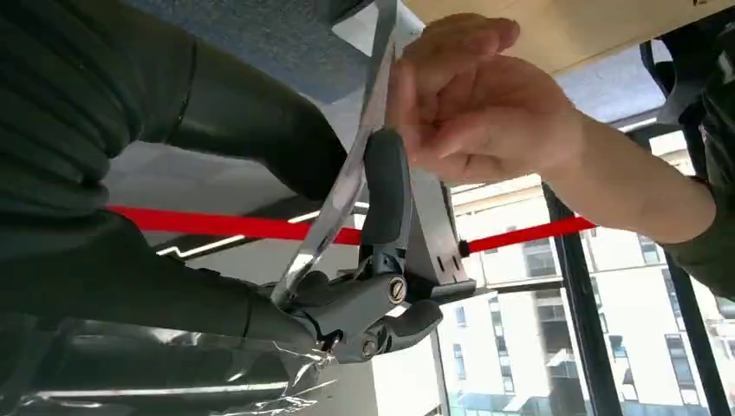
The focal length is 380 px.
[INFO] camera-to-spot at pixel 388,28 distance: 1.229m
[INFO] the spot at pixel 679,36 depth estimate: 0.637m
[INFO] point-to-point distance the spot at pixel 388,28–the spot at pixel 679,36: 0.813m
